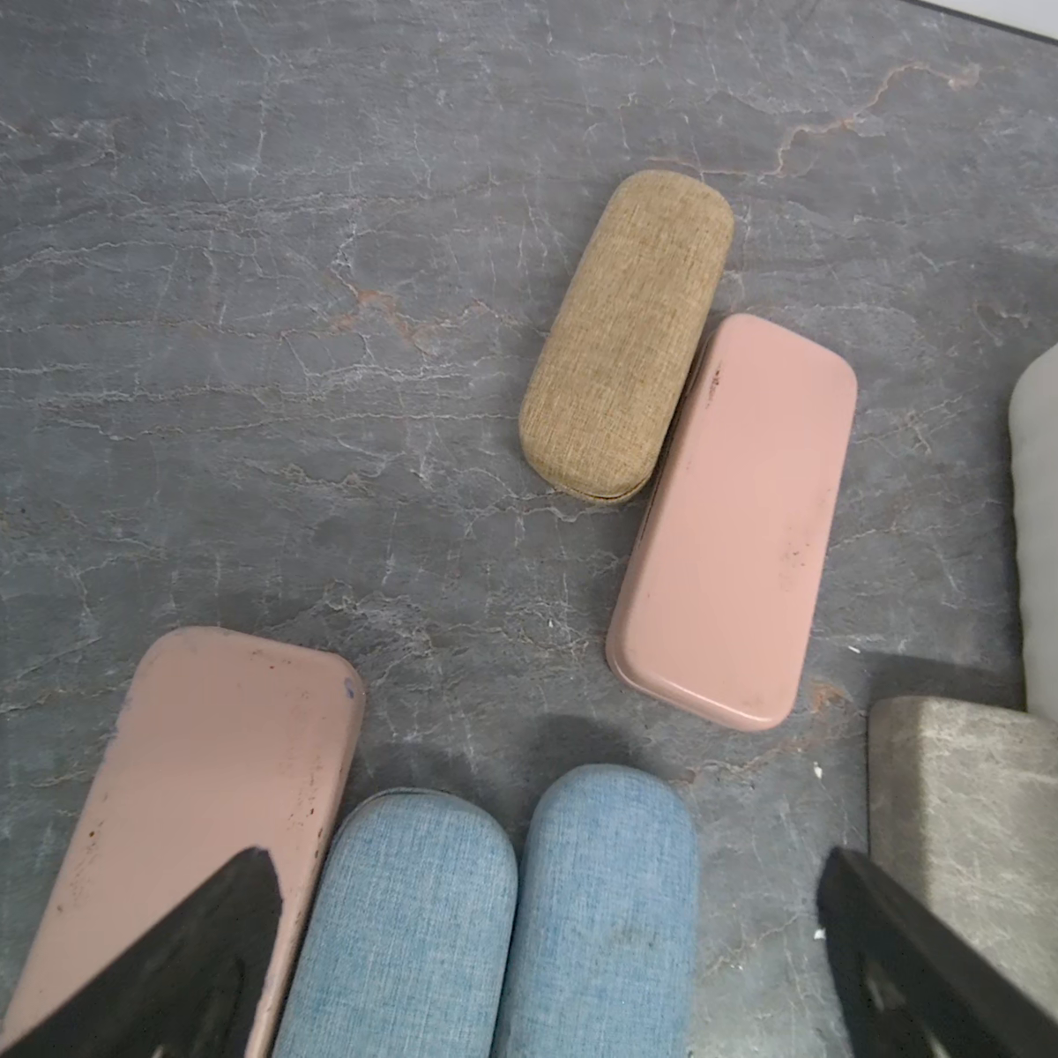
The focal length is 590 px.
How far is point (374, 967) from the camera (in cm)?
17.0
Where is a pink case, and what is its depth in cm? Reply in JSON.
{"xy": [707, 641], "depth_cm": 21.8}
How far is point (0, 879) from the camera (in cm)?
18.8
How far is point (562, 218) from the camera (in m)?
0.297
